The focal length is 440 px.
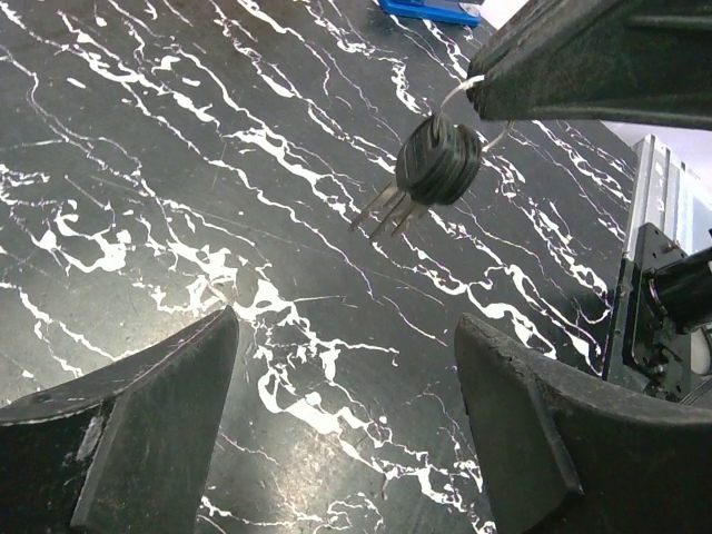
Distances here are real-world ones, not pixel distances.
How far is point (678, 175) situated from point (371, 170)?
19.37 inches

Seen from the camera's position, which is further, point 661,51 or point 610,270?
point 610,270

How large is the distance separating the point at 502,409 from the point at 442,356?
0.18 m

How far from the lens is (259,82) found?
1.058 feet

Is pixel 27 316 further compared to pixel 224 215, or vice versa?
pixel 224 215

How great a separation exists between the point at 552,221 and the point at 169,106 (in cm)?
33.8

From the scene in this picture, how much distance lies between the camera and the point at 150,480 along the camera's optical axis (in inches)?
3.44

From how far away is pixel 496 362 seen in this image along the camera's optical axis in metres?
0.11

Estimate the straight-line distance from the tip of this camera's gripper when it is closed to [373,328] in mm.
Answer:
125

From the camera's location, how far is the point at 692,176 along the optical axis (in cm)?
59.5

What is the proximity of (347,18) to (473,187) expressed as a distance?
0.20 meters

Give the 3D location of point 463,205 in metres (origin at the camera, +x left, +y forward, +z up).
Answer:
(-0.096, 0.361, 0.054)

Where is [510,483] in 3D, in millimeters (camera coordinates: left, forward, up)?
(-37, 97, -48)

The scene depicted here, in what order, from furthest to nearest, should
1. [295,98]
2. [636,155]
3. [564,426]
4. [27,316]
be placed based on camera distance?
[636,155], [295,98], [27,316], [564,426]

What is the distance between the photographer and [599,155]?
1.673 ft

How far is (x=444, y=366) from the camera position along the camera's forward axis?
0.925 feet

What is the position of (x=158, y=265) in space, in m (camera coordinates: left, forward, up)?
(0.101, 0.231, 0.002)

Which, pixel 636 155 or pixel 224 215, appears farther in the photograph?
pixel 636 155

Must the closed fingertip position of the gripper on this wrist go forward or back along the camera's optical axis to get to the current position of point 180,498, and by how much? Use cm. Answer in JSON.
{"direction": "back", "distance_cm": 4.6}

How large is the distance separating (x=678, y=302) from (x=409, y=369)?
29.0cm

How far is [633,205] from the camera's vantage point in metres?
0.49

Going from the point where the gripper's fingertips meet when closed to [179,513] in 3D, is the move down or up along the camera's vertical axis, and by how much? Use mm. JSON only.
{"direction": "down", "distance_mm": 39}

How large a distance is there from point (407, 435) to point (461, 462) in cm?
3.9

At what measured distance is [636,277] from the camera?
42.3cm

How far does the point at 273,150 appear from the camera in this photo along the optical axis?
30.0cm

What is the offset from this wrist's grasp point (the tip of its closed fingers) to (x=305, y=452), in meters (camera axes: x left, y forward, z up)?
(0.020, 0.073, -0.074)

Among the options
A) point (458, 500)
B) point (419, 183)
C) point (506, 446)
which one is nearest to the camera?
point (506, 446)
